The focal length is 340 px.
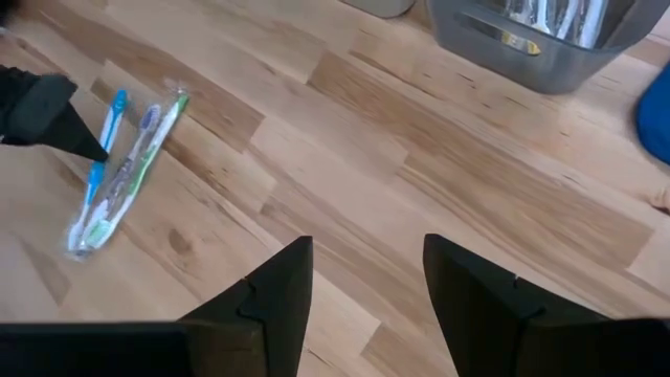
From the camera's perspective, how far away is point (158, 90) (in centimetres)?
36.8

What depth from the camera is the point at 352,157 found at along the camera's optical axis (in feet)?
0.96

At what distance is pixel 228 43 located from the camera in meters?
0.35

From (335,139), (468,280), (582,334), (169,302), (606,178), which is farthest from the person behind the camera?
(169,302)

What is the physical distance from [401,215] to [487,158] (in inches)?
3.08

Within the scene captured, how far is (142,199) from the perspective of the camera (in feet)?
1.16

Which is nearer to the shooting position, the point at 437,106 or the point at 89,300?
the point at 437,106

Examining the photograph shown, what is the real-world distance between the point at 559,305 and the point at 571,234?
0.21 metres

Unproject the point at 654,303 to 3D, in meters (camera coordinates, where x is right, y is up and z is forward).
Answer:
(0.200, -0.073, 0.216)

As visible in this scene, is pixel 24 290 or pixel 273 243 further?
pixel 24 290

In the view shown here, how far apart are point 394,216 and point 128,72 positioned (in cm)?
34.4

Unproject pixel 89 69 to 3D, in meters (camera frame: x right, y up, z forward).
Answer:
(-0.305, 0.144, 0.406)

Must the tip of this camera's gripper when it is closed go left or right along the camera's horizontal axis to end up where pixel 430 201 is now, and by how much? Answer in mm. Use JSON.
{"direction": "right", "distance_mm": 59}

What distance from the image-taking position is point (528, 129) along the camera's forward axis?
0.829 ft

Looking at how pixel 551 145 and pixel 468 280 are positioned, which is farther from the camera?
pixel 551 145

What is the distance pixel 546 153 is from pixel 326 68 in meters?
0.20

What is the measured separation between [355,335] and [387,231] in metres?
0.09

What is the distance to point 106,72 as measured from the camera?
0.40 meters

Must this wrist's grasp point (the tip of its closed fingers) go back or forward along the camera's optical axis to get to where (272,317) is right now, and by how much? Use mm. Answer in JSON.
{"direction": "back", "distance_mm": 47}

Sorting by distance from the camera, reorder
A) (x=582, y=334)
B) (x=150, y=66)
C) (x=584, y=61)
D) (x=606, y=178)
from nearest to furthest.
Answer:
(x=582, y=334) < (x=584, y=61) < (x=606, y=178) < (x=150, y=66)

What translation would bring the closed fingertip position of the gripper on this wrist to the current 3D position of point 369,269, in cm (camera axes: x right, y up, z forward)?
(1.1, -4.7, 16.5)

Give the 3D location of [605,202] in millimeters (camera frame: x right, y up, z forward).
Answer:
(181, -10, 231)

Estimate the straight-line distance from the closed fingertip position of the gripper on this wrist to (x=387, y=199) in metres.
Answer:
0.17

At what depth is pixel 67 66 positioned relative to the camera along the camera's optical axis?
0.42m

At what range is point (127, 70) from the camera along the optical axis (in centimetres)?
38.6

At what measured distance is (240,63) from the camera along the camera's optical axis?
34.0cm

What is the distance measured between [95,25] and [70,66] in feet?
0.20
